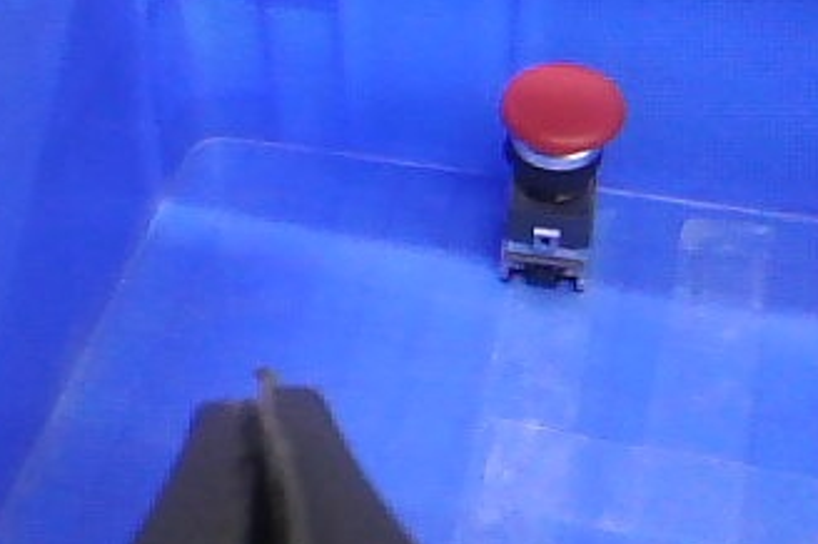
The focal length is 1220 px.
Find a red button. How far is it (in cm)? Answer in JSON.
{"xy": [562, 106], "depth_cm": 36.7}
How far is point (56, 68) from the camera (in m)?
0.367
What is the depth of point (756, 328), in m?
0.386
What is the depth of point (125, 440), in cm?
38.5
